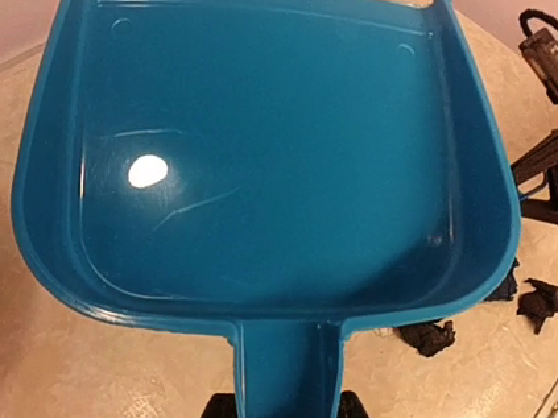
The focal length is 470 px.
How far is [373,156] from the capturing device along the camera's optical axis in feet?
0.40

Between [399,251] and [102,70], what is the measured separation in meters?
0.09

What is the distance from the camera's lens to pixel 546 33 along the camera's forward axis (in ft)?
0.90

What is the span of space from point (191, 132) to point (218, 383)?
304mm

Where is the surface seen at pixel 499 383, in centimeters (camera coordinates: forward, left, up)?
(39.3, -21.0, -16.9)

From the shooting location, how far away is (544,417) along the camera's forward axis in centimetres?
37.7

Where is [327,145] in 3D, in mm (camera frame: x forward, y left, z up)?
(120, -13, 16)

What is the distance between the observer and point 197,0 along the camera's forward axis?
0.13m

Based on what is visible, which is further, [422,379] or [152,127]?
[422,379]

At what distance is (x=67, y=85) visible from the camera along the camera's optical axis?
10.9cm

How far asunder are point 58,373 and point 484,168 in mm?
371

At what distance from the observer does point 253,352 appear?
8.0cm

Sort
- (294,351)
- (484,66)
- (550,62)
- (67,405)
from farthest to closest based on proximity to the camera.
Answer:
1. (484,66)
2. (67,405)
3. (550,62)
4. (294,351)

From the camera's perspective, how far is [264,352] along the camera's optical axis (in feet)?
0.27

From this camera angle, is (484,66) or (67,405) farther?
(484,66)

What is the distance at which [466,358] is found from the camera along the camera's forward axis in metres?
0.40

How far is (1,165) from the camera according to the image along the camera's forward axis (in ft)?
1.46

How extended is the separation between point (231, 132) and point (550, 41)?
26.9 cm

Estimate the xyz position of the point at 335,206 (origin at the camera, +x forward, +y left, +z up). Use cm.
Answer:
(11.6, -1.4, 0.1)

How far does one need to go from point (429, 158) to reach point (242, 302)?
64 millimetres

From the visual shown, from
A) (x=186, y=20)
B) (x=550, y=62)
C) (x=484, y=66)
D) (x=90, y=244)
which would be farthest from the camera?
(x=484, y=66)

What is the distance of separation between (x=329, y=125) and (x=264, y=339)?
63 millimetres

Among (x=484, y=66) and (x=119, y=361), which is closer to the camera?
(x=119, y=361)
